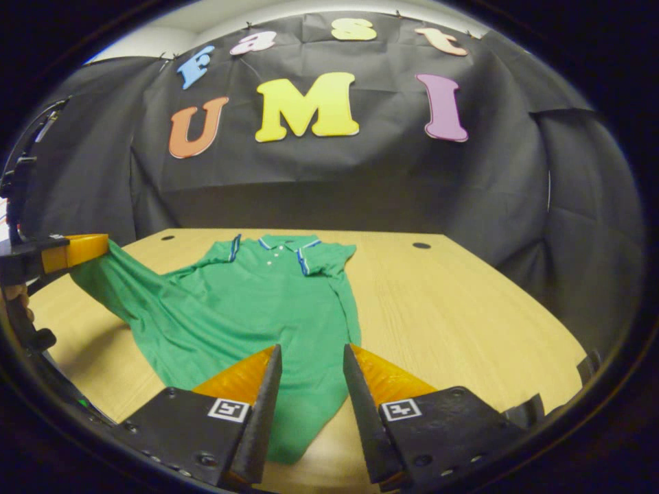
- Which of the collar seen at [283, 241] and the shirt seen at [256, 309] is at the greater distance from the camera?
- Probably the collar.
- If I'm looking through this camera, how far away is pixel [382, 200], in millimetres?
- That's 676 millimetres.
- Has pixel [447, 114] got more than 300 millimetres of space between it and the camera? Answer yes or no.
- yes
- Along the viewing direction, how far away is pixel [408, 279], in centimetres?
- Roughly 40 centimetres.
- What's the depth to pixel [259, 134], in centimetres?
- I'd estimate 65 centimetres.
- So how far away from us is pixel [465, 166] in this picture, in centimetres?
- Pixel [465, 166] sits about 57 centimetres away.
